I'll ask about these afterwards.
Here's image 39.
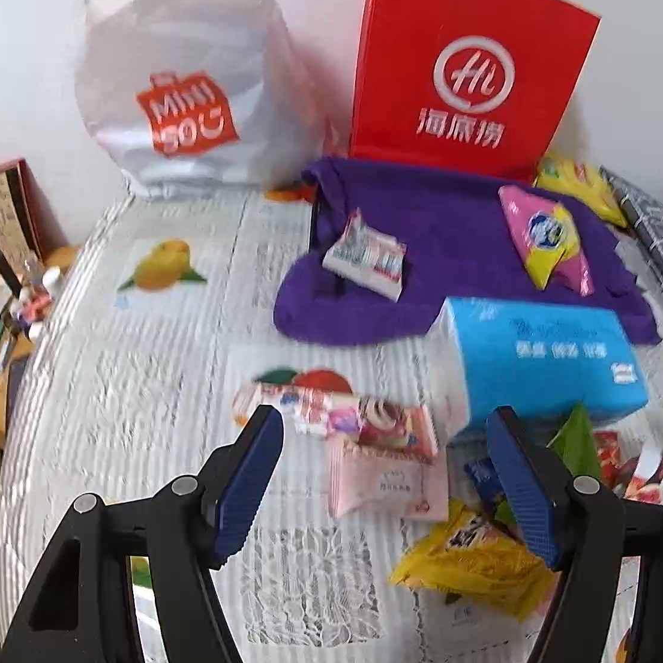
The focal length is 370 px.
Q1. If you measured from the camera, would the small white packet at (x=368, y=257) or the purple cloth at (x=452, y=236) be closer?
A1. the small white packet

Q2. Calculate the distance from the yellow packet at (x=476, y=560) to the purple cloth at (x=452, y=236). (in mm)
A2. about 297 mm

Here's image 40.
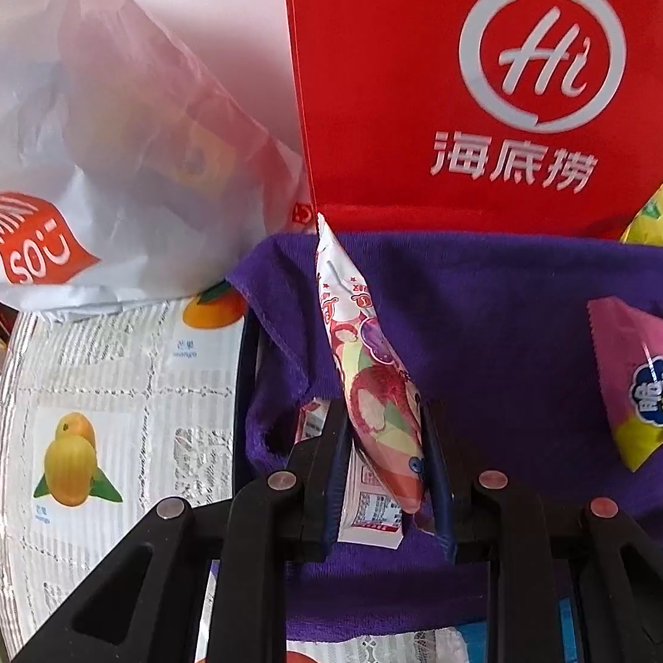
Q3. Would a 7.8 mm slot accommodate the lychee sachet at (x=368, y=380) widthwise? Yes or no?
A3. no

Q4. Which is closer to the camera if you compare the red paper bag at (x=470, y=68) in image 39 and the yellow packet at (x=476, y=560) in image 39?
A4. the yellow packet

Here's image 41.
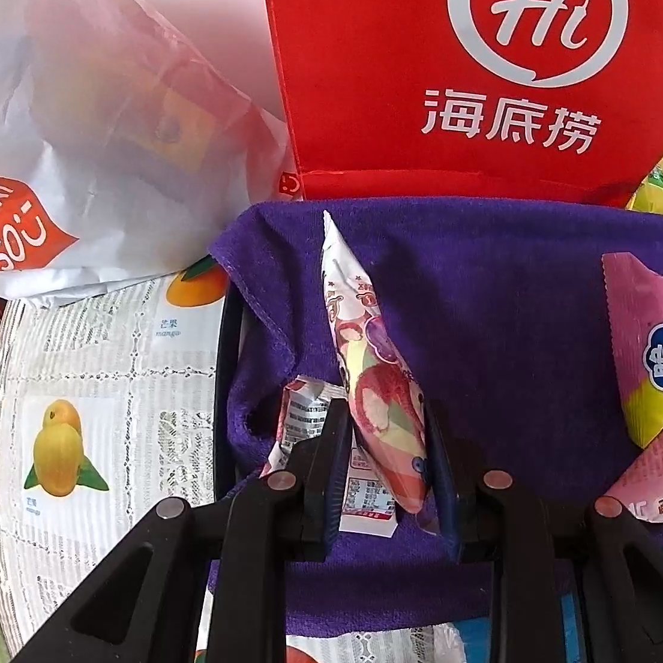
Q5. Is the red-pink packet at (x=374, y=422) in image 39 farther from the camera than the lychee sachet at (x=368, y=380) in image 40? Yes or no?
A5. yes

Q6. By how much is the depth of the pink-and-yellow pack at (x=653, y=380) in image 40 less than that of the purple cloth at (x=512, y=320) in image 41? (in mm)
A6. 50 mm

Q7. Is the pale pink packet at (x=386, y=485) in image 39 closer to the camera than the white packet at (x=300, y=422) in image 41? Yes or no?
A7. no

